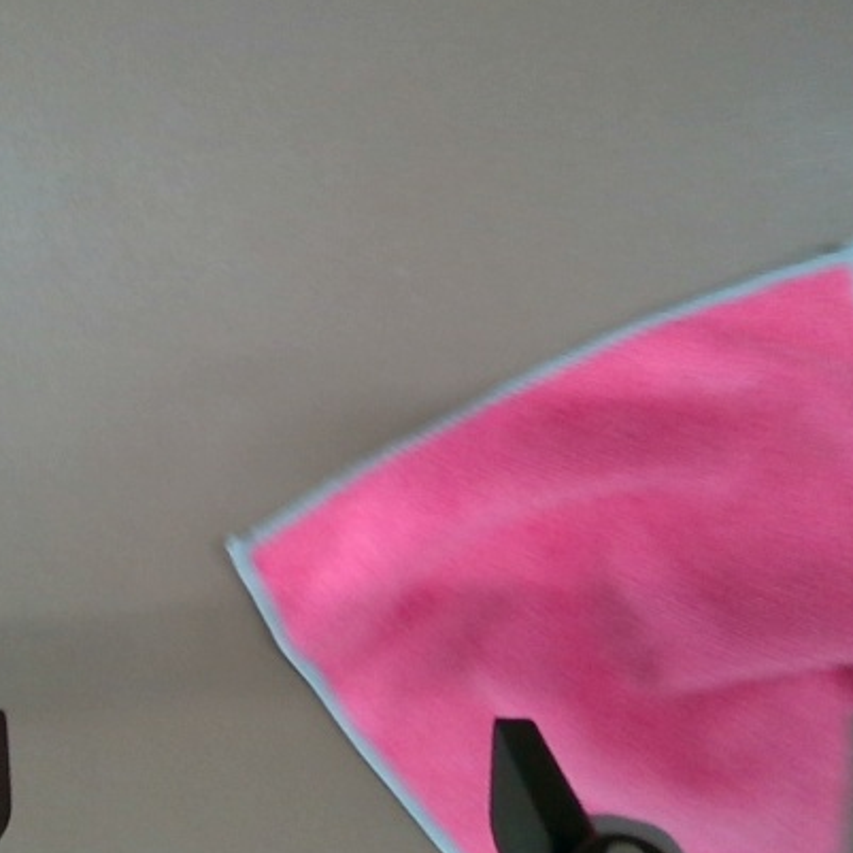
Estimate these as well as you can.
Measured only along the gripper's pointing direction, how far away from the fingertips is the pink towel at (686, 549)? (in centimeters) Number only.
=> 11.7
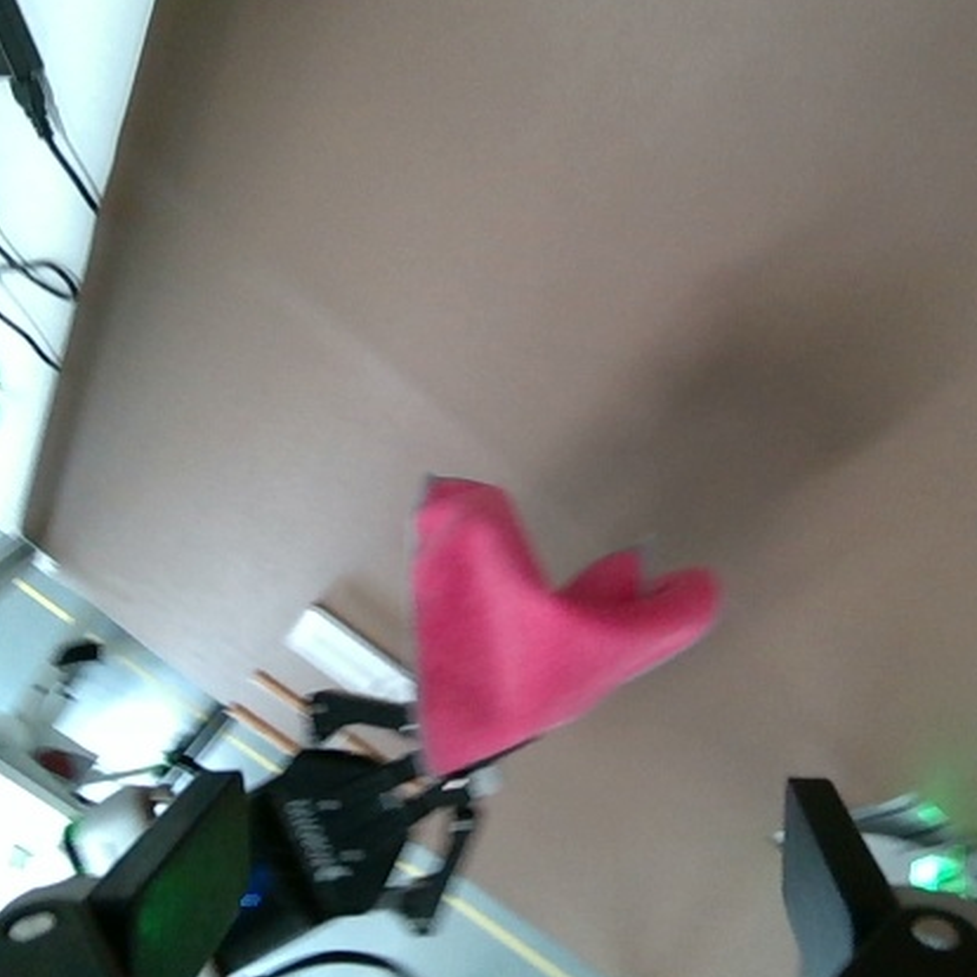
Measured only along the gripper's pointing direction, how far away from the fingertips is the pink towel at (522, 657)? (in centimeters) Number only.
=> 30.1
